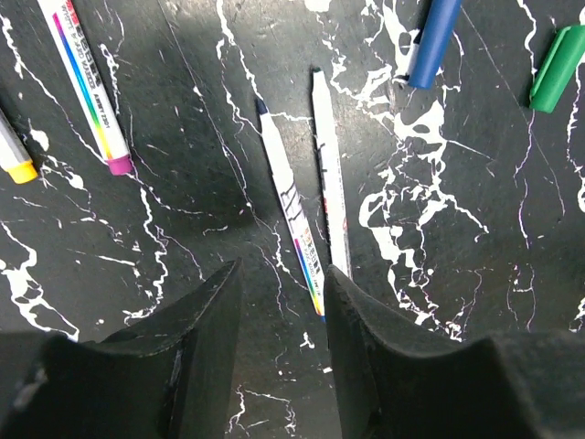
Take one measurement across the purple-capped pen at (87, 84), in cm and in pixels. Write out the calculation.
Actual size ≈ 1.0 cm
Edge pixels: (75, 90), (100, 79)
Size in the image = √((100 - 75)² + (90 - 79)²) = 27 px
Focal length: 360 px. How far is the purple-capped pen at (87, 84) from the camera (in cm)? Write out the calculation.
Distance = focal length × actual size / size in the image = 360 × 1.0 / 27 = 13.3 cm
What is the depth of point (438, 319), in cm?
25.1
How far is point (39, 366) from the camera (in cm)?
3.4
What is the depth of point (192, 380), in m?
0.073
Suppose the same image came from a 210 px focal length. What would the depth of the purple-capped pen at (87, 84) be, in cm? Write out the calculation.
Distance = focal length × actual size / size in the image = 210 × 1.0 / 27 = 7.8 cm
